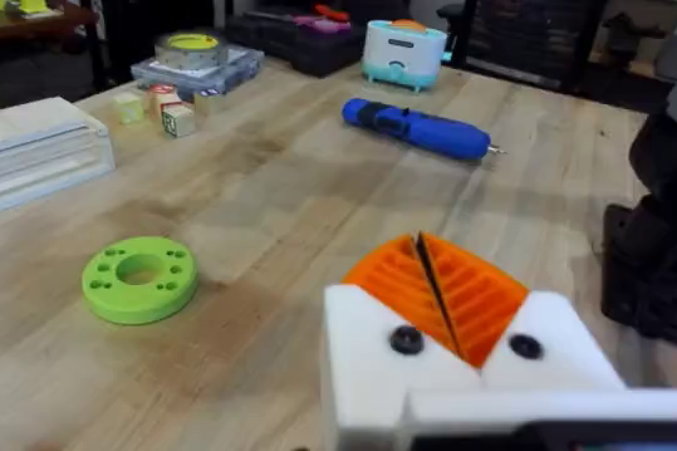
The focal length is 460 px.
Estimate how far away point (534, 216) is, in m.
0.513
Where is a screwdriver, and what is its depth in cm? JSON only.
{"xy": [449, 137], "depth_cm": 58.7}
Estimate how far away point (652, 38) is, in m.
1.531
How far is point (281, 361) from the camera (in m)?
0.336
